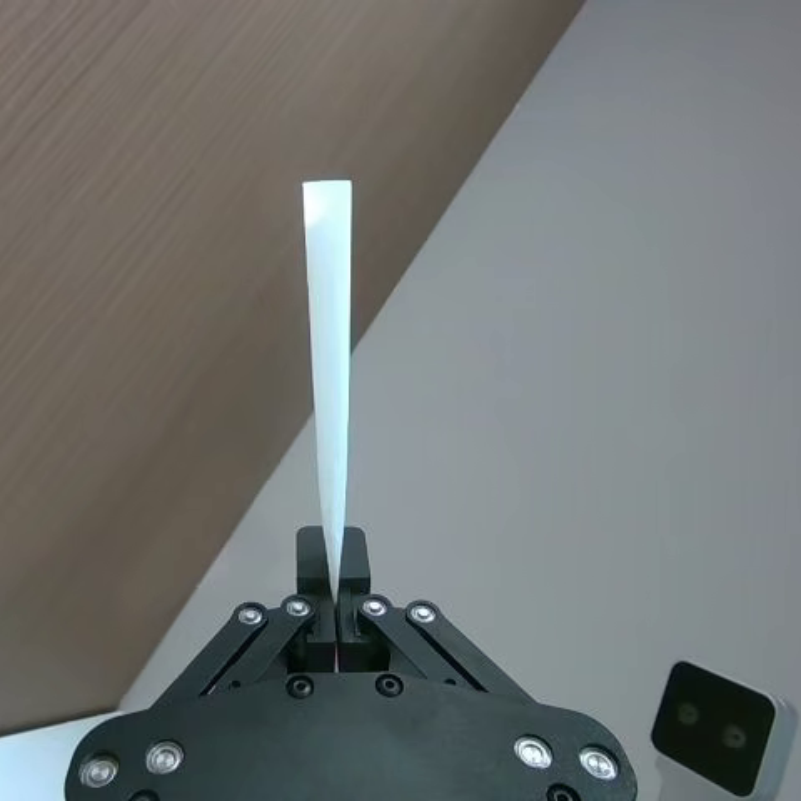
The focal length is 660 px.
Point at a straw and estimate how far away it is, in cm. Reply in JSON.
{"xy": [332, 384], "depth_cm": 14.9}
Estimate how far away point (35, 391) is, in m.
0.397
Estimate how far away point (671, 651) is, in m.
0.624
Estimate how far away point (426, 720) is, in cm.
10.9
